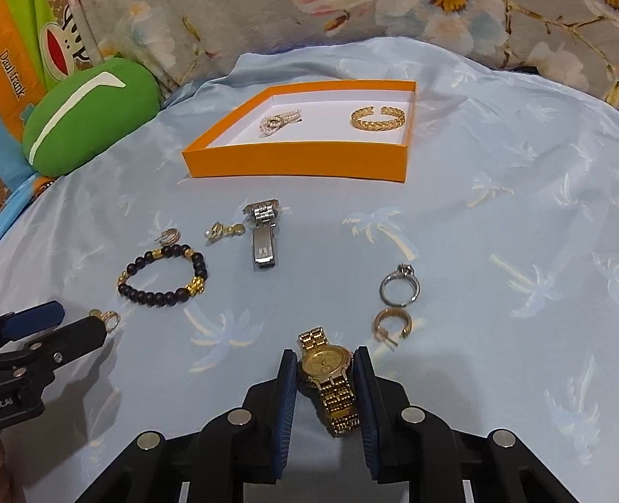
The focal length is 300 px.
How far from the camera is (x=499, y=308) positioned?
0.130 m

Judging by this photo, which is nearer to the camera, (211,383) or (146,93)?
(211,383)

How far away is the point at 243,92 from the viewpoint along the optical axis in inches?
18.22

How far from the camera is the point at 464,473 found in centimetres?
5.5

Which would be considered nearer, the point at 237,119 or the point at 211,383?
the point at 211,383

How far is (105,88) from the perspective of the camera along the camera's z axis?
0.481 m

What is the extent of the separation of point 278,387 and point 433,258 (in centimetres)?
11.4

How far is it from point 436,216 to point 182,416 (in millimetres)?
187

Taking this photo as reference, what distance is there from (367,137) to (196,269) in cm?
20.4

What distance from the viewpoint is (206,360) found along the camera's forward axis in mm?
137

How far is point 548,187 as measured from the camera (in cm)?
19.0

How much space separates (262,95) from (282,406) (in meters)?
0.407

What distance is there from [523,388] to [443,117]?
289 millimetres

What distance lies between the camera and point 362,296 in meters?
0.150

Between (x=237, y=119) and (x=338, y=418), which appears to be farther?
(x=237, y=119)

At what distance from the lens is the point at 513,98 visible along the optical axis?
11.71 inches

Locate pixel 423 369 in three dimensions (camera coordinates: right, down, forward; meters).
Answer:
(0.049, 0.050, 0.117)

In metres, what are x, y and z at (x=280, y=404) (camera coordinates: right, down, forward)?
(-0.009, 0.045, 0.082)

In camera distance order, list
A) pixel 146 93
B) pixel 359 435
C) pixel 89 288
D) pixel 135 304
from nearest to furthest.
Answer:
pixel 359 435 → pixel 135 304 → pixel 89 288 → pixel 146 93

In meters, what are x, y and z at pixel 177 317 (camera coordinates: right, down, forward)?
(-0.077, 0.036, 0.160)

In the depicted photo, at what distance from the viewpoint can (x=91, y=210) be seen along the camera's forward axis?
298mm

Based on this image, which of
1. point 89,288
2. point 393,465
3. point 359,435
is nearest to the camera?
point 393,465

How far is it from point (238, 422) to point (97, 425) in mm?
116
